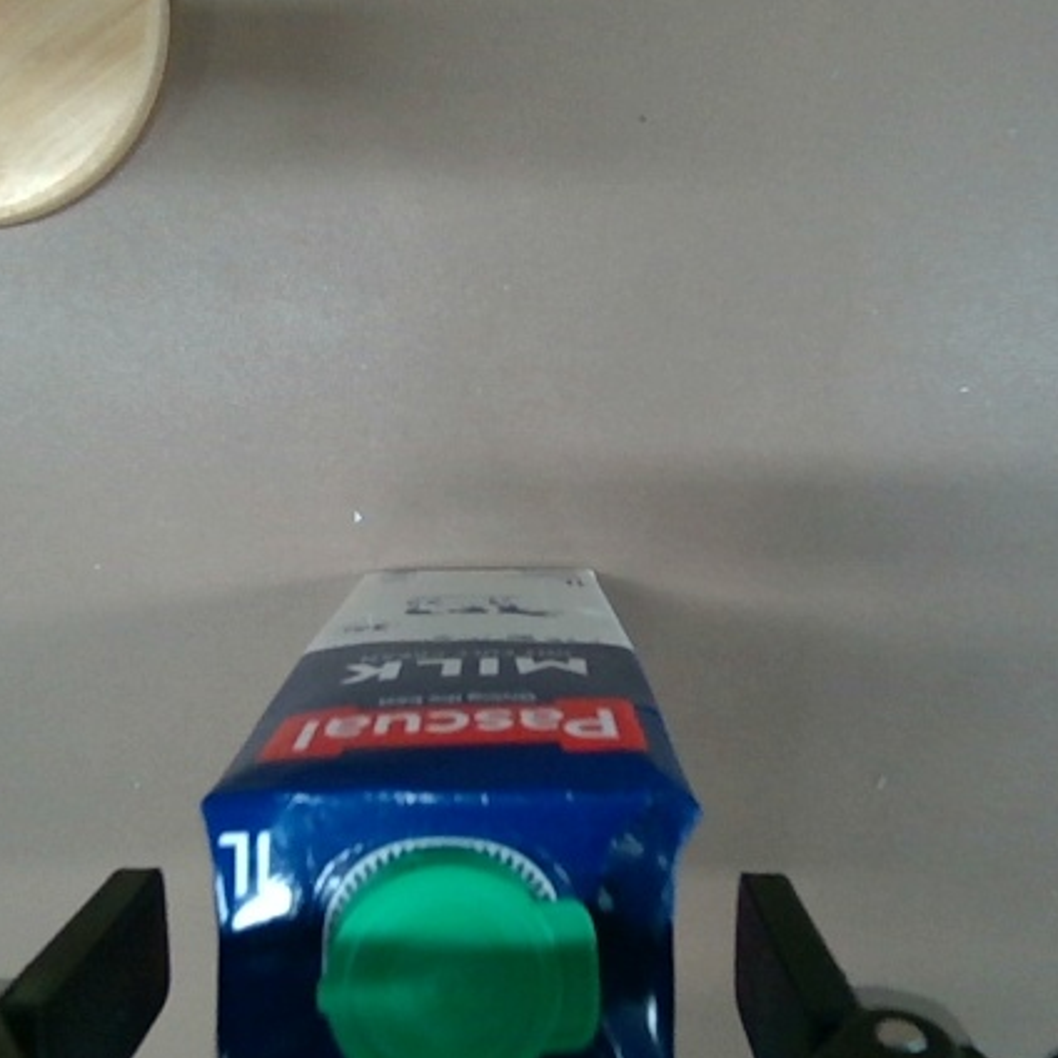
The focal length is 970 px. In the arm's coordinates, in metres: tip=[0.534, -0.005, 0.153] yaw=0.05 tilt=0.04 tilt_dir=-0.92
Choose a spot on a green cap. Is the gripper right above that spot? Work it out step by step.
Green cap: pixel (462, 976)
Where the gripper would land: (451, 930)
Error right in the picture ≈ 0.004 m
Error up in the picture ≈ 0.015 m (measured parallel to the ground, though from here the point appears below the landing spot)
Picture right, in the arm's axes = (cos(yaw), sin(yaw)) = (cos(0.05), sin(0.05)) = (0.999, 0.050)
Picture up, in the arm's axes = (-sin(yaw), cos(yaw)) = (-0.050, 0.999)
Move = error right × picture right + error up × picture up = 0.004 × (0.999, 0.050) + 0.015 × (-0.050, 0.999) = (0.003, 0.015) m
New position = tip + move = (0.534, -0.005) + (0.003, 0.015) = (0.537, 0.010) m
Distance to move = √(0.003² + 0.015²) = 0.015 m
Lined up (within 0.02 m)? 0.015 < 0.02, so yes
